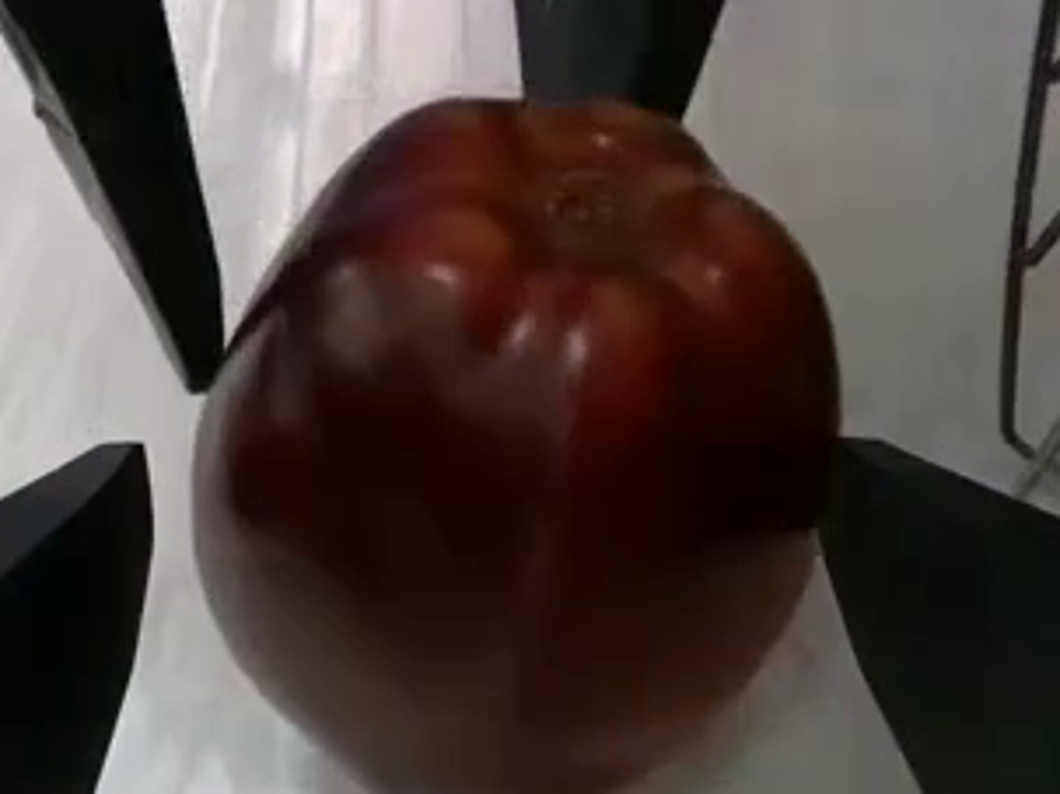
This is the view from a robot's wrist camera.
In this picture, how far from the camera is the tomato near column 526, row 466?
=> The tomato near column 526, row 466 is at a depth of 9.5 cm.
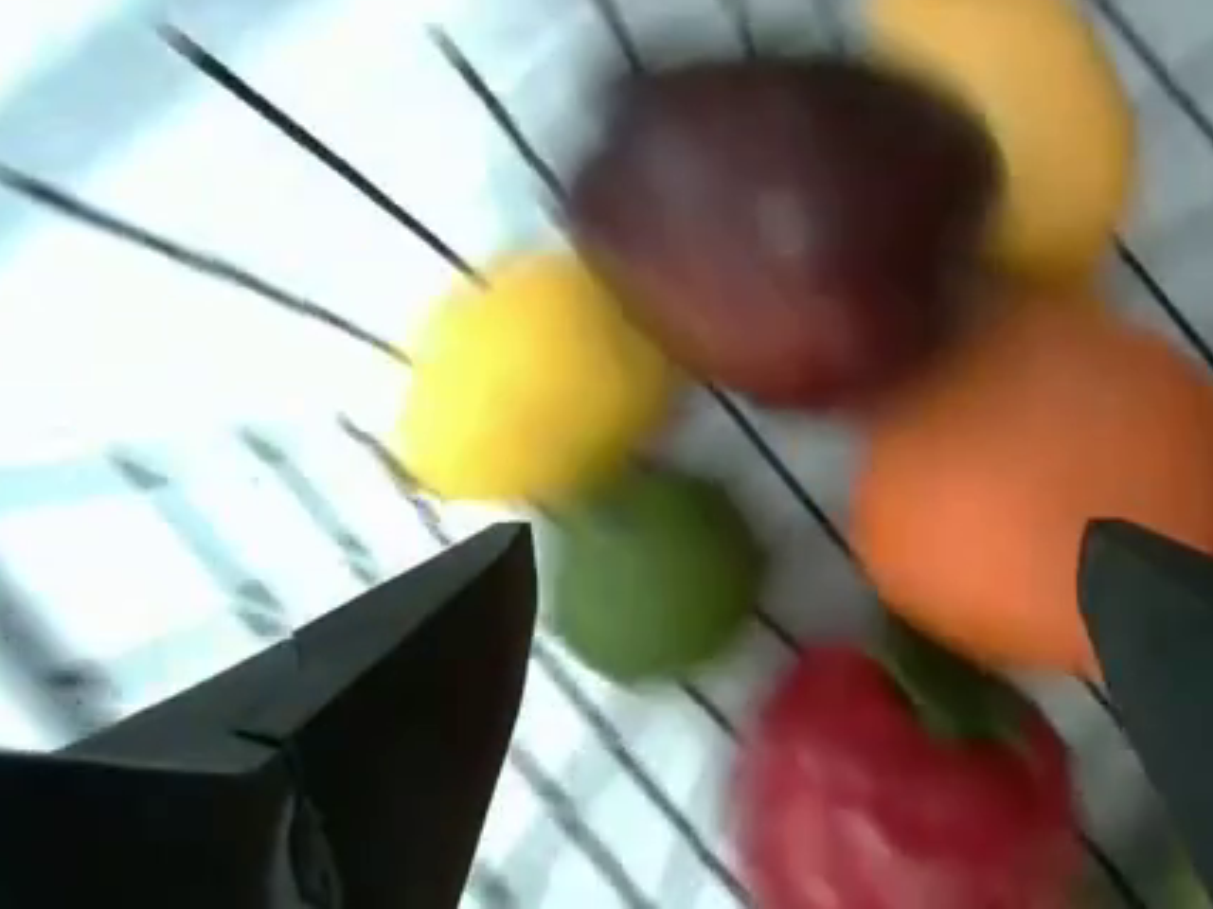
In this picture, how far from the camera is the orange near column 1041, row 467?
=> The orange near column 1041, row 467 is at a depth of 17.8 cm.
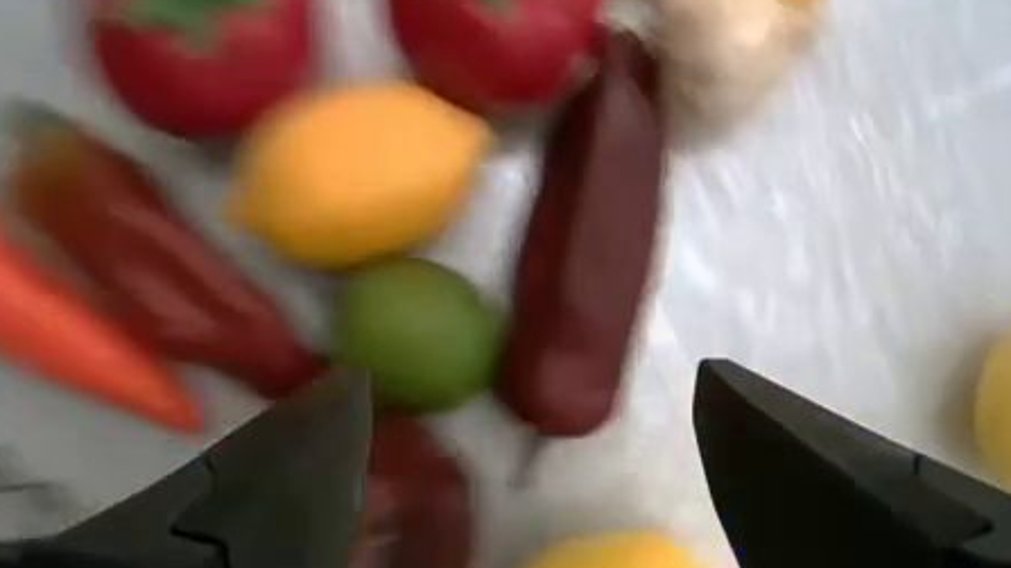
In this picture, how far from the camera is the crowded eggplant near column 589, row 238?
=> The crowded eggplant near column 589, row 238 is at a depth of 21.4 cm.
